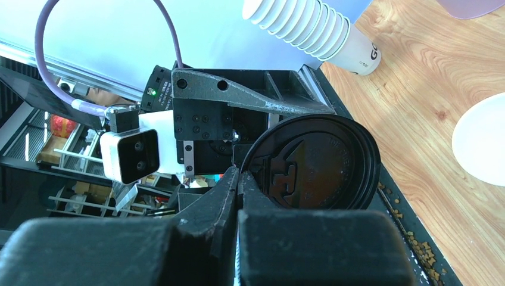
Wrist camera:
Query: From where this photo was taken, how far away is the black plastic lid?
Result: 16.4 cm
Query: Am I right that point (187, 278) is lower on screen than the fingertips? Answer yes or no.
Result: yes
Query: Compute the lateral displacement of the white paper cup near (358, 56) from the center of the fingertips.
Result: right: 21.3 cm
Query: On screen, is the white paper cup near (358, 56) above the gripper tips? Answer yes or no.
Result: yes
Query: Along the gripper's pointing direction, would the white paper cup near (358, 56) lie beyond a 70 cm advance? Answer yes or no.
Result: no
